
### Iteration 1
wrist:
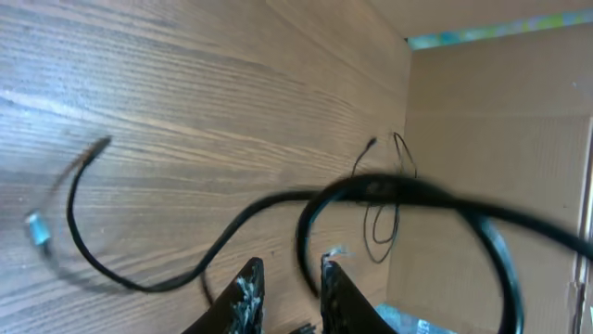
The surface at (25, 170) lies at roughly 11.0 inches from the camera.
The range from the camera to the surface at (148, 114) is 14.2 inches.
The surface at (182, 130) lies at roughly 15.5 inches from the camera.
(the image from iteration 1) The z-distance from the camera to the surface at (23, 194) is 11.0 inches.

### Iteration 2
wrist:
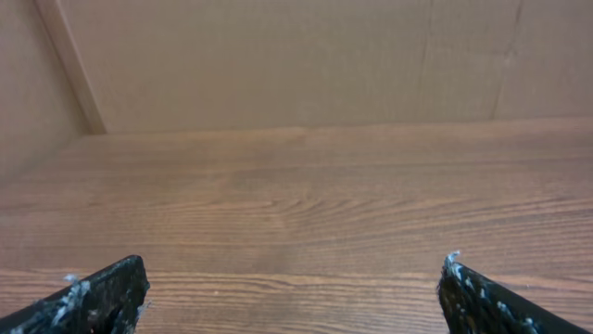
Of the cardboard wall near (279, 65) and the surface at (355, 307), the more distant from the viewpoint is the cardboard wall near (279, 65).
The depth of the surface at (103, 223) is 15.7 inches.
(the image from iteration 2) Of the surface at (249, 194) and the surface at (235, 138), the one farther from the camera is the surface at (235, 138).
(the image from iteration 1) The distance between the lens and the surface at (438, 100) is 35.3 inches.
